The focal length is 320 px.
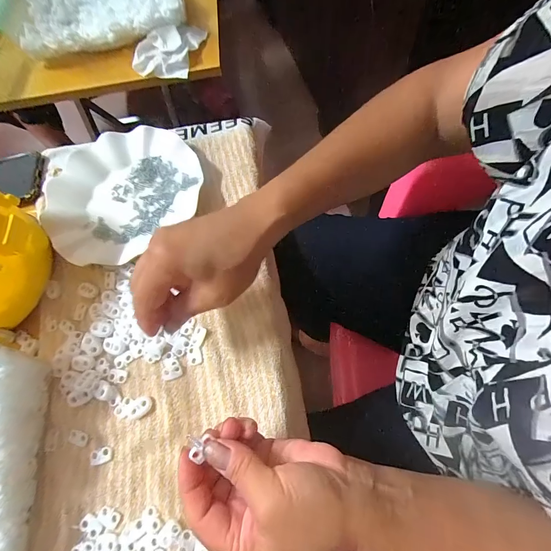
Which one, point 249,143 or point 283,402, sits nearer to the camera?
point 283,402

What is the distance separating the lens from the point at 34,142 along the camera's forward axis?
101.7 centimetres

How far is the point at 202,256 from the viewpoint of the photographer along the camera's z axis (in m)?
0.207

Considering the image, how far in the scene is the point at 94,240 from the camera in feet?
1.175

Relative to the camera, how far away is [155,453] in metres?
0.280

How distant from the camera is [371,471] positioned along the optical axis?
218mm

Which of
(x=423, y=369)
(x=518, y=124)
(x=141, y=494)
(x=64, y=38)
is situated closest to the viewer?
(x=518, y=124)

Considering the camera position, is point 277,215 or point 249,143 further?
point 249,143

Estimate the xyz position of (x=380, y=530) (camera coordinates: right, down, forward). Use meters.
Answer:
(0.062, 0.150, 0.187)

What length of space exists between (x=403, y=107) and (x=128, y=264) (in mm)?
300

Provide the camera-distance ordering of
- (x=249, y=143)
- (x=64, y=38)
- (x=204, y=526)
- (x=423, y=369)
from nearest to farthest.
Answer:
(x=204, y=526) < (x=423, y=369) < (x=249, y=143) < (x=64, y=38)

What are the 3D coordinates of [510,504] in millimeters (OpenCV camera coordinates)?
(173, 169, 234)

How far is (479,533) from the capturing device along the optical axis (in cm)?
20.9

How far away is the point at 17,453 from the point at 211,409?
0.499 ft

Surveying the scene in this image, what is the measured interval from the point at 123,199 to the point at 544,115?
0.401 metres

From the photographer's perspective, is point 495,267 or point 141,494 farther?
point 141,494

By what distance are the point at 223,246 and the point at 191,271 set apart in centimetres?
2.6

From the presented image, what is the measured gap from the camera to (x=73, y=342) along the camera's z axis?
0.323 m

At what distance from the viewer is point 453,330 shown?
237 mm

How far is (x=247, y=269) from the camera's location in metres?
0.221

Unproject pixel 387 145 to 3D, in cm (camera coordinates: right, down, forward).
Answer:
(9.2, -10.7, 26.1)

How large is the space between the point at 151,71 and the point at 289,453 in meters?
0.532

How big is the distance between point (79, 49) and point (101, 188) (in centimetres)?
28.4
